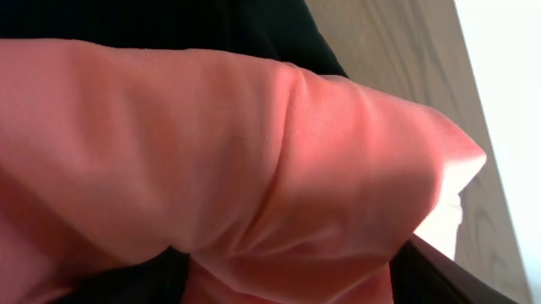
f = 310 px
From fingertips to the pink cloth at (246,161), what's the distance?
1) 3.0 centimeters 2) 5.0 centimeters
1)
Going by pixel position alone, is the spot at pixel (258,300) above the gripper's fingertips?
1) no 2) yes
1)
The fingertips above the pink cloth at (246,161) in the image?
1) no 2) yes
1)
